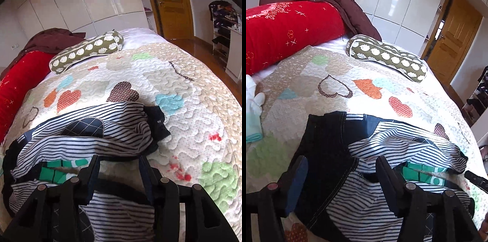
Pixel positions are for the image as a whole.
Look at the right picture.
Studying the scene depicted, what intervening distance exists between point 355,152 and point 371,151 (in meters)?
0.027

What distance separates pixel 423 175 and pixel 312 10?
2.187ft

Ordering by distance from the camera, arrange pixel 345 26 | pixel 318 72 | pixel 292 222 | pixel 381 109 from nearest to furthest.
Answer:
pixel 292 222
pixel 381 109
pixel 318 72
pixel 345 26

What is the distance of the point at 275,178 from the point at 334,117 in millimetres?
155

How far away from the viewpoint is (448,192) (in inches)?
2.79

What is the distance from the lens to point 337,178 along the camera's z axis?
0.197m

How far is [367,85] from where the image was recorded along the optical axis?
0.456 meters

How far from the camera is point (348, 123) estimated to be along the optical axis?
10.79 inches

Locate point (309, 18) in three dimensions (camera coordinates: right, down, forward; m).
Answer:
(-0.198, -0.392, 0.392)

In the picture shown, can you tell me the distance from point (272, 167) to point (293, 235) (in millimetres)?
114

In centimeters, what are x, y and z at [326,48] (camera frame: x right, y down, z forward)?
(-18.3, -35.1, 59.5)

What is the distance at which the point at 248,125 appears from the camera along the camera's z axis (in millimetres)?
193

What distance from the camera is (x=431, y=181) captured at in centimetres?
27.0

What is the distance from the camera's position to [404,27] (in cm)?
165.3

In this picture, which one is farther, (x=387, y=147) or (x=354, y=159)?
(x=387, y=147)

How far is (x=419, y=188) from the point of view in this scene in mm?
75

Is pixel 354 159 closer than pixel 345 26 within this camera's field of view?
Yes

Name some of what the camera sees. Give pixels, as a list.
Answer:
- pants (372, 166)
